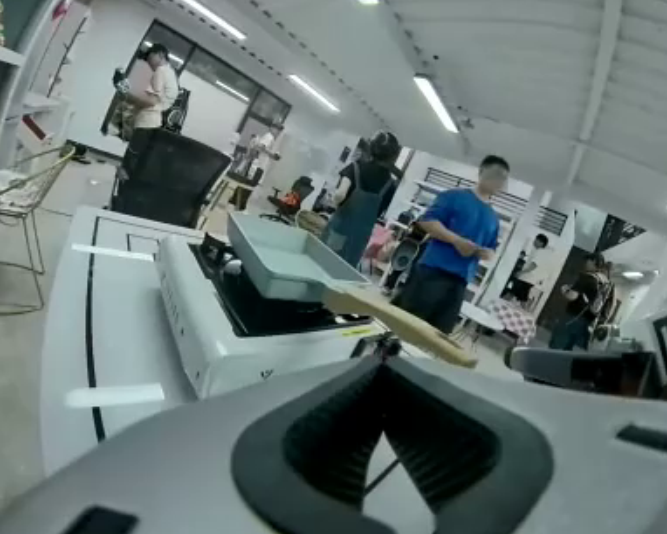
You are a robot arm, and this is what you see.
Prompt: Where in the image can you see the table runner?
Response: no table runner in this image

Prompt: please estimate depth for the surface at (585, 180)
Measure in feet. A rough figure will do.
Response: ~9 feet

Prompt: If I drew a straight line from the surface at (412, 63) to the surface at (411, 173), how long would it be in feet? A rough figure will do.
Response: ~7 feet

Prompt: Find a pan and give the pixel.
Response: (283, 259)

